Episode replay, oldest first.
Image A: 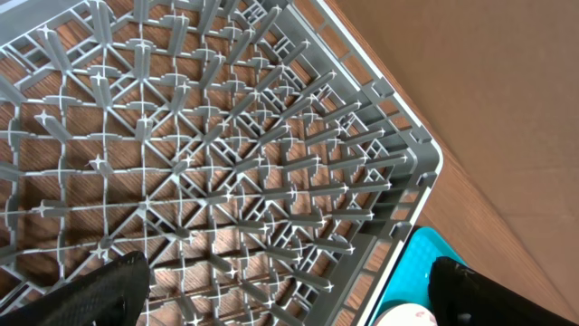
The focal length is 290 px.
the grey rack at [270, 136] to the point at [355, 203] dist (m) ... 0.178
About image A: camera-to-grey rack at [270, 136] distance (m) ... 0.395
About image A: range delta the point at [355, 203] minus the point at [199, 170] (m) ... 0.103
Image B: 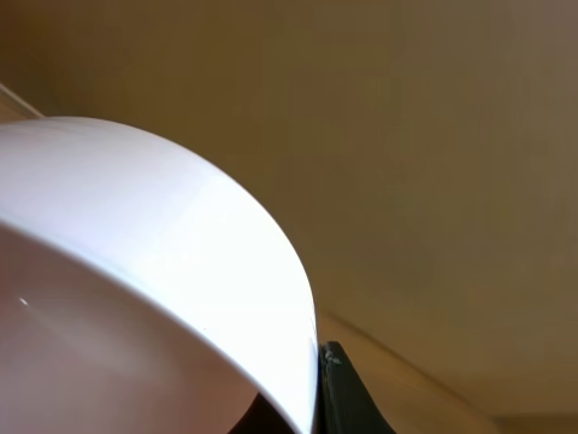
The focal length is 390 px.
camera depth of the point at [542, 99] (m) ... 0.316
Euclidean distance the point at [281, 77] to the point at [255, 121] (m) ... 0.063
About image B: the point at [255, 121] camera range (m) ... 0.407
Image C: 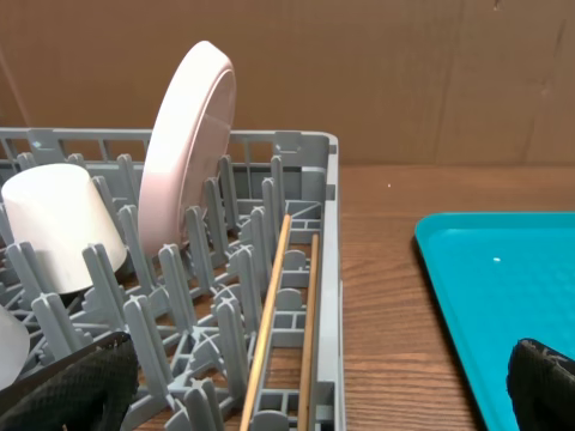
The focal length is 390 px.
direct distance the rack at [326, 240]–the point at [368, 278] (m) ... 0.144
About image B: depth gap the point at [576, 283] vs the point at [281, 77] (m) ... 0.160
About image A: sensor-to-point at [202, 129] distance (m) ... 0.375
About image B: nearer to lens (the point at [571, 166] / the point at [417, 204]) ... point at [571, 166]
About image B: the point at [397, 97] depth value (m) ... 0.345
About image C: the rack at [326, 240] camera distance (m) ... 0.247
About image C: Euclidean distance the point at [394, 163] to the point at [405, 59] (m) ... 0.157
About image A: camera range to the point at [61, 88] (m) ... 0.313
